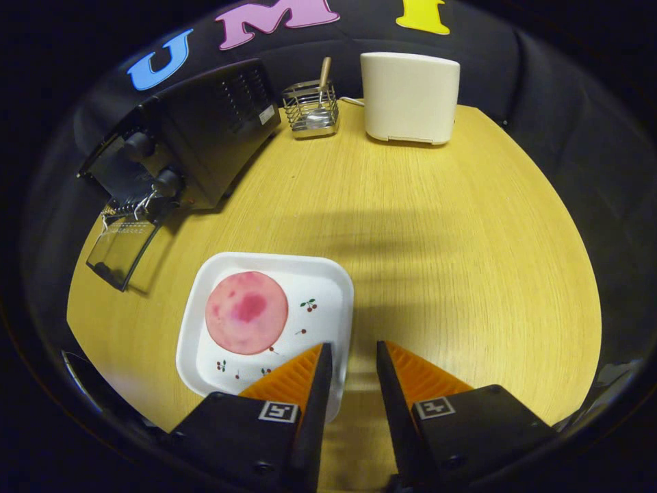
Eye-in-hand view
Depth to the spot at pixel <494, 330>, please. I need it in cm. Roughly 13.3 centimetres.
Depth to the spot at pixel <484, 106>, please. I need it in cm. Roughly 47.9 centimetres.
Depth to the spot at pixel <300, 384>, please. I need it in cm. Roughly 9.1 centimetres.
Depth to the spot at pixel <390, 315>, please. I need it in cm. Roughly 16.1 centimetres.
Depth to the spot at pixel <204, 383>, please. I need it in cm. Roughly 15.0 centimetres.
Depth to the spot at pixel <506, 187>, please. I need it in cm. Roughly 21.0 centimetres.
